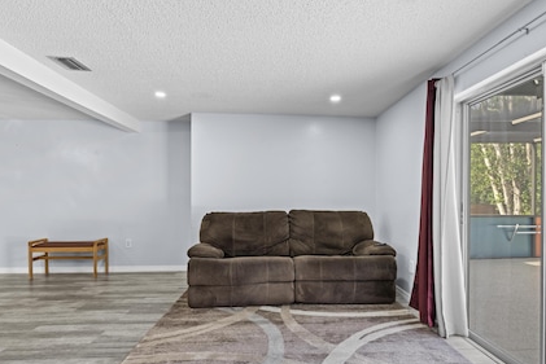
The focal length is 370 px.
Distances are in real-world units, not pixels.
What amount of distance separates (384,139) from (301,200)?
146 cm

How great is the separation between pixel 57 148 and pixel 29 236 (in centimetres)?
145

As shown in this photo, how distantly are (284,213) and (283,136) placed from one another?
1251mm

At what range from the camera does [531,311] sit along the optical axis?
2.40 metres

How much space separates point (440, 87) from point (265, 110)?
8.31 feet

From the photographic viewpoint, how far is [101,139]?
232 inches

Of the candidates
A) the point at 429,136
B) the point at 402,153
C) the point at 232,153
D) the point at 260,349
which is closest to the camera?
the point at 260,349

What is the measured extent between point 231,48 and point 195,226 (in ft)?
9.67

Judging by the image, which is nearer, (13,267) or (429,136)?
(429,136)

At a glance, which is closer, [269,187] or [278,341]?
[278,341]

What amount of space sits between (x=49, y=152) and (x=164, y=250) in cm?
235

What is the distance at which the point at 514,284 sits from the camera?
2577 mm

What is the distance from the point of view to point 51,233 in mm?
5841

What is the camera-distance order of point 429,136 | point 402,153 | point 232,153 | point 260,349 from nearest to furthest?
point 260,349 < point 429,136 < point 402,153 < point 232,153

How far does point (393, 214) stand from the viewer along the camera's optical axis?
4.67m

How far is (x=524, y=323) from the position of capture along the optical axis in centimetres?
246

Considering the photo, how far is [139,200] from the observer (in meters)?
5.89

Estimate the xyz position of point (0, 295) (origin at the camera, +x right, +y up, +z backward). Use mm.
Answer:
(-3293, -1392, -4473)

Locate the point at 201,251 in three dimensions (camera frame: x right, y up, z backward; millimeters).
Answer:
(-782, -781, -4033)

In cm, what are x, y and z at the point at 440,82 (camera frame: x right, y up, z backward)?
(146, 87, -321)

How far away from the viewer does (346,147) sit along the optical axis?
18.1 feet

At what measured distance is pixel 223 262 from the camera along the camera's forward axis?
3976 millimetres

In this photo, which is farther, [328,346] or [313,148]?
[313,148]
